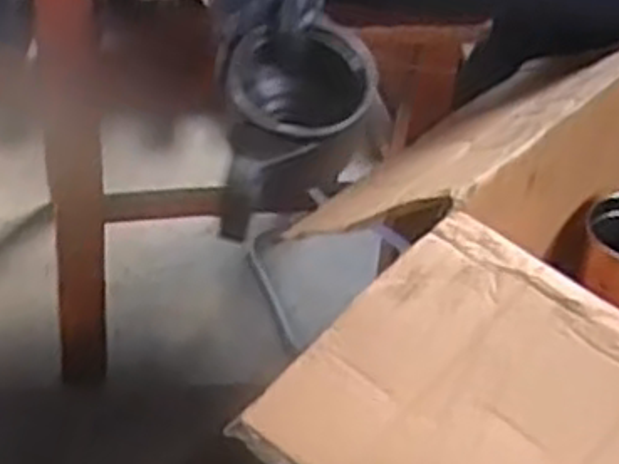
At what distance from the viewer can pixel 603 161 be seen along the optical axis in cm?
109.5

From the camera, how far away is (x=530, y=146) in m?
0.918

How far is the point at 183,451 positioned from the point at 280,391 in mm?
351

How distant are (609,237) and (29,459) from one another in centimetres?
60.9

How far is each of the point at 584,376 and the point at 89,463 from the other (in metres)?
0.521

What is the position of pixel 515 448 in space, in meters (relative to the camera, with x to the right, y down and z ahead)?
(0.133, 0.140, 0.693)

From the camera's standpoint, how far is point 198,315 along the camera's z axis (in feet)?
4.722

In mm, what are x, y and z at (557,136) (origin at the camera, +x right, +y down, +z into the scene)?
(214, -81, 950)

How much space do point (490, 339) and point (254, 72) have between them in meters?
0.313

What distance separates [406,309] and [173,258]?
78.0cm

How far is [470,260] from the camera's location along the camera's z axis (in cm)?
79.6

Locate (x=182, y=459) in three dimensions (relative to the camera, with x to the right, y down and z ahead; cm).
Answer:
(-12.5, 22.4, 104.6)

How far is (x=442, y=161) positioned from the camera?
1.042m

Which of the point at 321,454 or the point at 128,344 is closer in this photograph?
the point at 321,454

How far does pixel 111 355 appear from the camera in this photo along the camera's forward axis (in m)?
1.346

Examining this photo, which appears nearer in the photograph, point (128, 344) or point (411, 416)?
point (411, 416)

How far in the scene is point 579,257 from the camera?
107.6 cm

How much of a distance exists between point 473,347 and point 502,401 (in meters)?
0.047

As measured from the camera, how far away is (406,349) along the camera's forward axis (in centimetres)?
75.0

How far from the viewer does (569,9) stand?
47.74 inches
